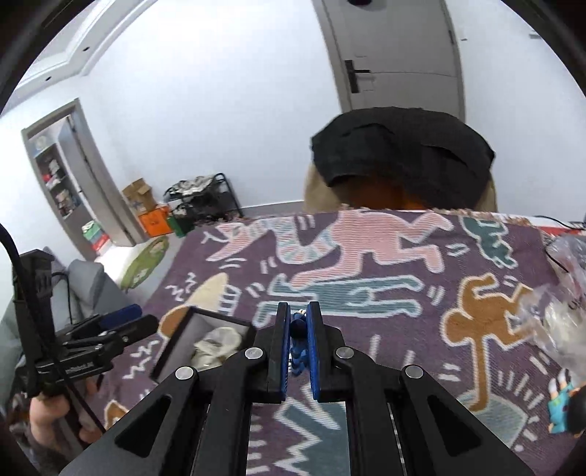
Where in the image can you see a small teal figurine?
(562, 406)

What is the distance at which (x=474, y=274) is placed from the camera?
10.01 inches

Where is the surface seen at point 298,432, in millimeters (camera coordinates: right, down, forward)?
(2, 187, 179)

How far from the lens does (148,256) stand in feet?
6.706

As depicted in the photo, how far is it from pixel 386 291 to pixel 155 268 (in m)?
2.128

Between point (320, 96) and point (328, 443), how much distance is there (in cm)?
161.6

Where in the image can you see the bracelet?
(297, 342)

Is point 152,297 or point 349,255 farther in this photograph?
point 152,297

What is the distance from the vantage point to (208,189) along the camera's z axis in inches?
67.23

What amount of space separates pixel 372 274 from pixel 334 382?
26.4 cm

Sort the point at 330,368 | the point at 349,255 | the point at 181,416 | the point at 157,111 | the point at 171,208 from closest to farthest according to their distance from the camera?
the point at 181,416 < the point at 330,368 < the point at 349,255 < the point at 157,111 < the point at 171,208

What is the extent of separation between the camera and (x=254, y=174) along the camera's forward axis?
174.5cm

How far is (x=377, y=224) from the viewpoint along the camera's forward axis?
1.180 feet

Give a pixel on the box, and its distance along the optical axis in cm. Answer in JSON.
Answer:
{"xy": [205, 342], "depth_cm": 25.0}

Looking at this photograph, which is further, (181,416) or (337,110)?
(337,110)

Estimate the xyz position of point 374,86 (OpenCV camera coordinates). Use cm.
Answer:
(49.7, -105.4, 108.5)

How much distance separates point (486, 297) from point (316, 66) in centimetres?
151.6

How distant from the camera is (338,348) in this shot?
0.084m

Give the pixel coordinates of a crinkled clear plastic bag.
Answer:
[564,308]

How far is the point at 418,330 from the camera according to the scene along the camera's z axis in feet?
0.756

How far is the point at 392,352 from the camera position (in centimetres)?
22.3
